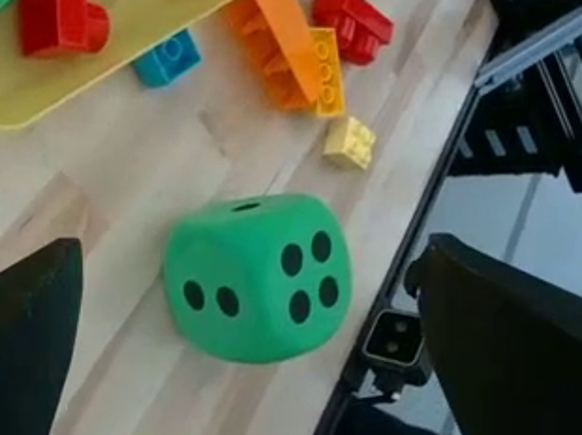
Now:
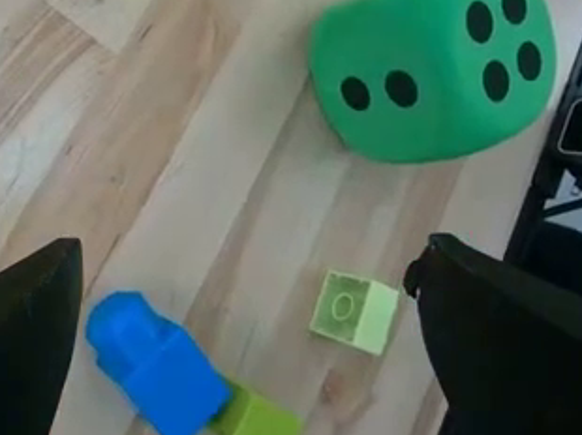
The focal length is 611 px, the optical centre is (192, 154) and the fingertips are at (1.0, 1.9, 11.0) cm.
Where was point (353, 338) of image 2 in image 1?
out of view
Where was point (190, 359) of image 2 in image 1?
out of view
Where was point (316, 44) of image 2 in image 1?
[170, 246]
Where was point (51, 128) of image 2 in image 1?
out of view
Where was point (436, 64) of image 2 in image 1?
[255, 288]
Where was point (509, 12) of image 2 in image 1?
[317, 252]
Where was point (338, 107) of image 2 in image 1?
[180, 303]
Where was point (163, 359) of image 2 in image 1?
out of view
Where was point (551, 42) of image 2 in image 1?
[348, 277]
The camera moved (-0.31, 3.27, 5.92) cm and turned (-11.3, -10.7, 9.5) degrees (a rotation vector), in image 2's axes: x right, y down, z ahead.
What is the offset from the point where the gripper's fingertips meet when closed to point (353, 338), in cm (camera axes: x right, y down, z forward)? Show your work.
Match in image 1: out of view, so can't triangulate
Estimated depth ≈ 27.7 cm
Right of the camera = (x - centre x) × depth / focal length = (353 - 192) × 27.7 / 611 = 7.3 cm
Down from the camera = (y - centre y) × depth / focal length = (338 - 154) × 27.7 / 611 = 8.3 cm
From the fingertips = (right, down, depth) - fingertips = (7.3, 8.3, 27.7) - (1.0, 1.9, 11.0) = (6.3, 6.4, 16.7) cm
Would closing now pinch that exact spot? no
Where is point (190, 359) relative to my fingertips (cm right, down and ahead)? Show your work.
Match in image 1: out of view, so can't triangulate
Estimated depth ≈ 23.4 cm
Right of the camera = (x - centre x) × depth / focal length = (190 - 192) × 23.4 / 611 = -0.1 cm
Down from the camera = (y - centre y) × depth / focal length = (359 - 154) × 23.4 / 611 = 7.9 cm
From the fingertips = (right, down, depth) - fingertips = (-0.1, 7.9, 23.4) - (1.0, 1.9, 11.0) = (-1.1, 6.0, 12.4) cm
Would closing now pinch that exact spot? no
